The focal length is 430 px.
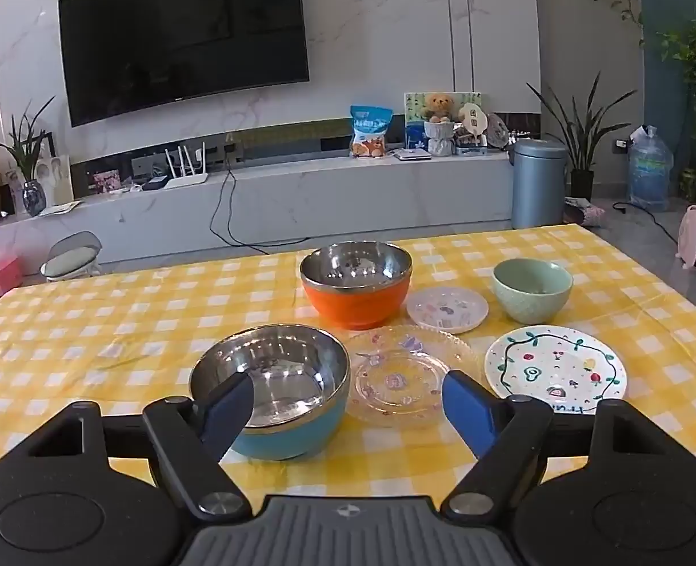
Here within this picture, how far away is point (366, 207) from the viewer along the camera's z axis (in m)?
1.804

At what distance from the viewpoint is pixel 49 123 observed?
5.546 feet

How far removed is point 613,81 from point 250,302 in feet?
7.633

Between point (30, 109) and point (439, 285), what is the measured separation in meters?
2.264

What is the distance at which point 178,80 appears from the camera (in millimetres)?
1639

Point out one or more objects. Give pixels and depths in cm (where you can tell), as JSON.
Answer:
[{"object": "worktop", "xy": [117, 319], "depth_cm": 53.3}, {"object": "green bowl", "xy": [532, 290]}]

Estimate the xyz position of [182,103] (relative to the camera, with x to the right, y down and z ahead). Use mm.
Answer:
(-767, -828, 1751)

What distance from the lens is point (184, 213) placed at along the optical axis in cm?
173.6

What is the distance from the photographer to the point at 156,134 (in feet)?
5.910

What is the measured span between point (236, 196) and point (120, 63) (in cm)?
87.0

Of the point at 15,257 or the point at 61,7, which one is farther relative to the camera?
the point at 15,257

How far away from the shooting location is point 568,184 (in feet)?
6.200

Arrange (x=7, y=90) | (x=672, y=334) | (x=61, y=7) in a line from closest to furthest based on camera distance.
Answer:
(x=672, y=334)
(x=61, y=7)
(x=7, y=90)

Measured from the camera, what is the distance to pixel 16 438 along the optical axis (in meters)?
0.319

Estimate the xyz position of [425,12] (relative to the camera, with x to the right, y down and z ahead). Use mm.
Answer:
(356, -1238, 1651)

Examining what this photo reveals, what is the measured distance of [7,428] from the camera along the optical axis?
0.330m

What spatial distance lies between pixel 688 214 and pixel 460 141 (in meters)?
1.077

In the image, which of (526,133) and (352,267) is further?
(526,133)
